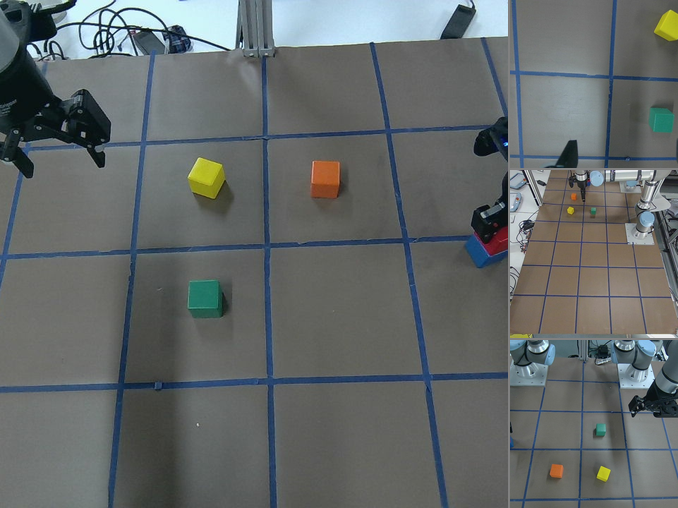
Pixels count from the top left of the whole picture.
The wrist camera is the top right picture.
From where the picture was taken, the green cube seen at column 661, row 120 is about 408 millimetres away.
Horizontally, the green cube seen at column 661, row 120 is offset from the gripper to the right.
